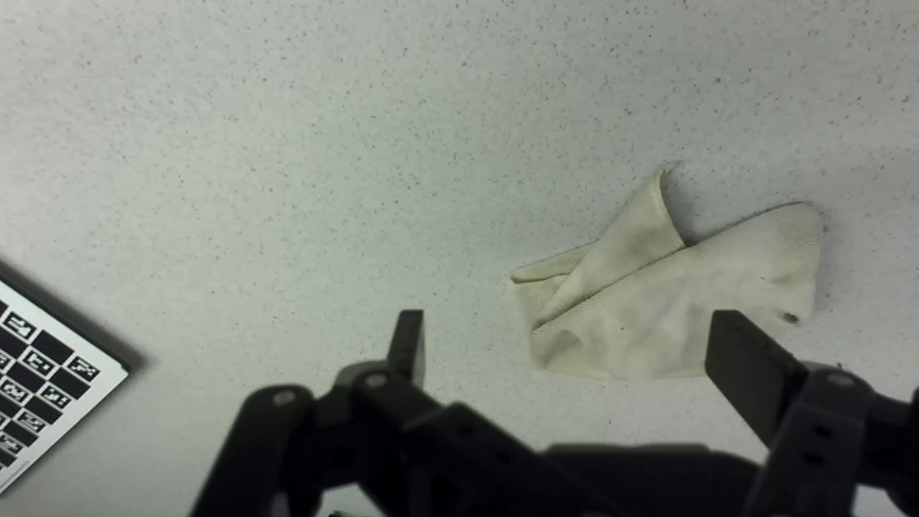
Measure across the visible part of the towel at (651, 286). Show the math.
Actual size ≈ 21.5 cm
Edge pixels: (529, 347), (810, 207)
Apparent size = sqrt((810 - 529)^2 + (347 - 207)^2) = 314 px
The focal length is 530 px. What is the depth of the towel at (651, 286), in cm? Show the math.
Distance = focal length * actual size / apparent size = 530 * 21.5 / 314 = 36.3 cm
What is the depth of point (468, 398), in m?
0.467
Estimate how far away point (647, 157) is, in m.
0.325
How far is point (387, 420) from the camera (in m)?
0.103
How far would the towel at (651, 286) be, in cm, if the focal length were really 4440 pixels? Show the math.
Distance = focal length * actual size / apparent size = 4440 * 21.5 / 314 = 304.0 cm
